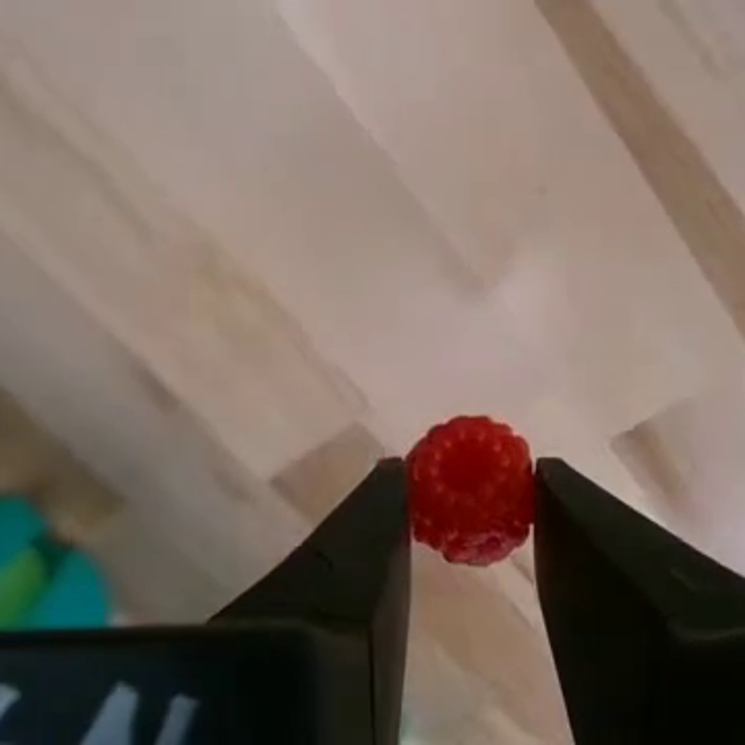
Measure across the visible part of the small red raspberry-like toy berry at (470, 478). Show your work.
Physical size ≈ 2.4 cm
Endpoints: (470, 416), (470, 565)
Size in the image = 565 - 416 = 149 px
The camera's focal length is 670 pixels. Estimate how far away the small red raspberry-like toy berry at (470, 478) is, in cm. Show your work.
Depth = focal length · physical size / size in the image = 670 · 2.4 / 149 = 10.8 cm
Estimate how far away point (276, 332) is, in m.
0.177
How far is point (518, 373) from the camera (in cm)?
17.5
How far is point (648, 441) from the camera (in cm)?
18.0
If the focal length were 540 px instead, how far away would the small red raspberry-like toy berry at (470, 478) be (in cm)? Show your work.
Depth = focal length · physical size / size in the image = 540 · 2.4 / 149 = 8.7 cm
